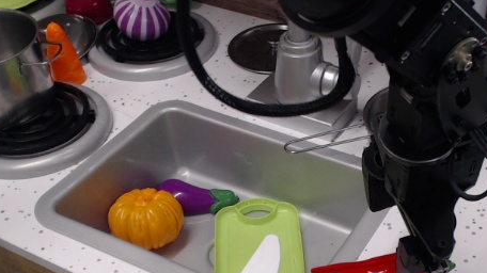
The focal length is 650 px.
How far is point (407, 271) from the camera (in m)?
0.377
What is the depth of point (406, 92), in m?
0.294
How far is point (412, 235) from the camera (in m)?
0.368
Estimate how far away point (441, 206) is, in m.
0.355
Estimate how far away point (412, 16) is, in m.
0.240
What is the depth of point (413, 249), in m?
0.359
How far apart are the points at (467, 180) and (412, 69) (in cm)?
12.0
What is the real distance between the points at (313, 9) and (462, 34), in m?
0.076
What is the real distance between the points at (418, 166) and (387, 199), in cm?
10.1
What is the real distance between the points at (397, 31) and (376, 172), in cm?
15.6
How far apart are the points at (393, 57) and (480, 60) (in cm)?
4.3
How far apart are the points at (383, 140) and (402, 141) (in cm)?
0.9
